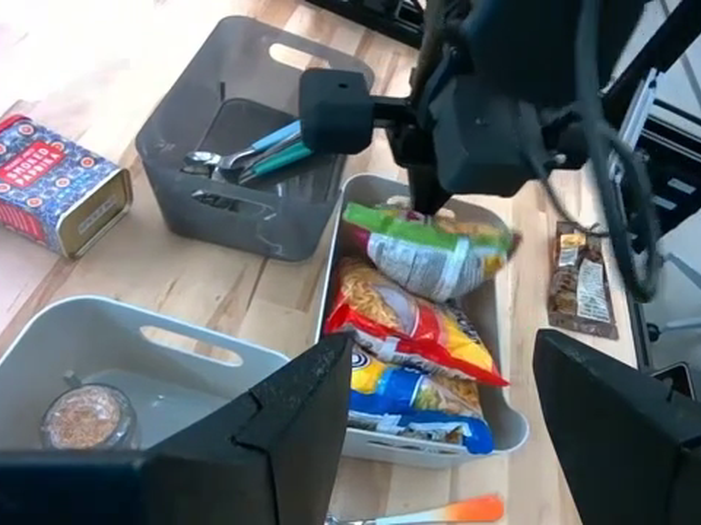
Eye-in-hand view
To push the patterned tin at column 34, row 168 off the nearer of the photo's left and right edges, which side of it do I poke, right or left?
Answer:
right
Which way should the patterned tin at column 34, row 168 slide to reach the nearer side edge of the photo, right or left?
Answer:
left
